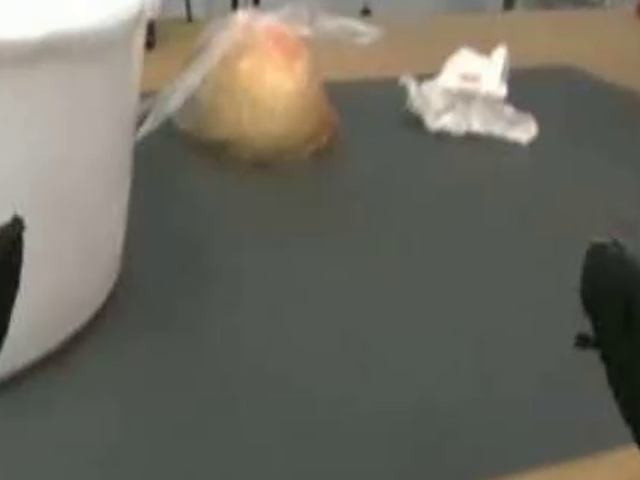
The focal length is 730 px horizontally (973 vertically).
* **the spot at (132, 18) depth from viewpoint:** 0.235 metres
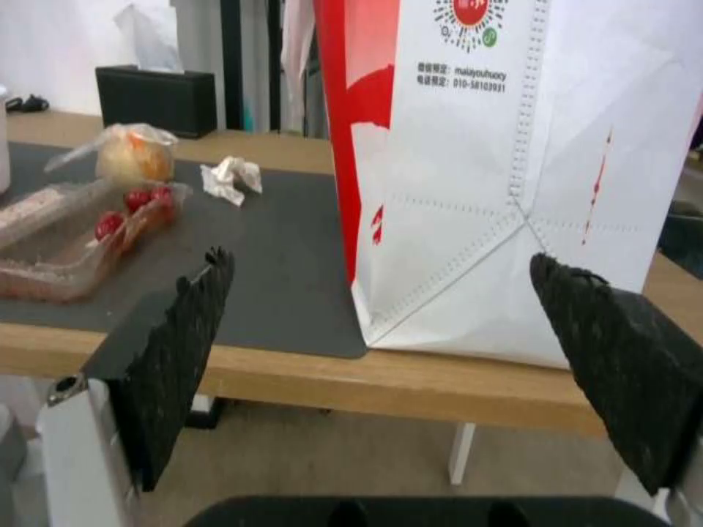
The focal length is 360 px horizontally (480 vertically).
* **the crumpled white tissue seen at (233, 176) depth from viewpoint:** 0.498 metres
